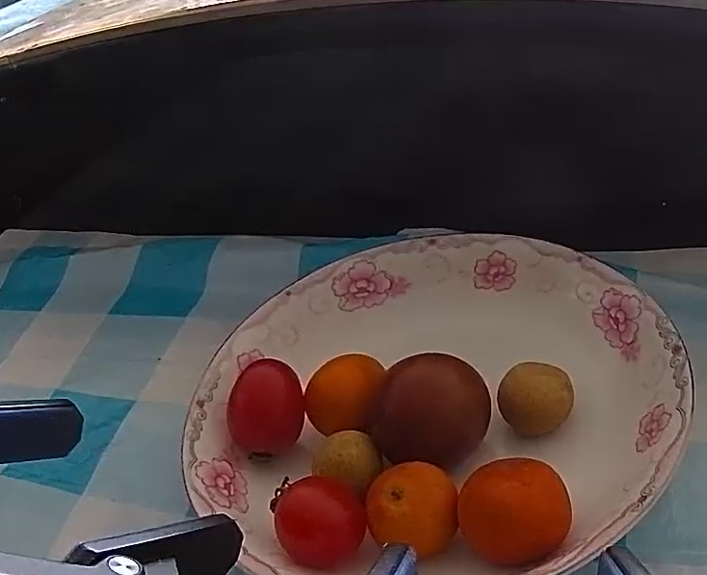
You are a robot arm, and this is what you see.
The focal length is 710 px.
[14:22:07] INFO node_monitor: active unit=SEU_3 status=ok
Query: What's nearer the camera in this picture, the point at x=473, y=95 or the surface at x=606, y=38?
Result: surface at x=606, y=38
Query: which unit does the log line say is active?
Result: SEU_3
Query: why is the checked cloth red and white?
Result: It isn't red, the cloth has teal and white checks.
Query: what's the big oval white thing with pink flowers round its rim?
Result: It's a plate.
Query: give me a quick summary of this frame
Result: An oval floral plate holding red, orange, yellowish and dark brown round fruit-like items sits on a teal and white checked cloth, with gripper parts at the edges and a dark area behind.
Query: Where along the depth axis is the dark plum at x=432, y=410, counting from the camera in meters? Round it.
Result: 0.22
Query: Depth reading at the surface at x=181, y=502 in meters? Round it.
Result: 0.26
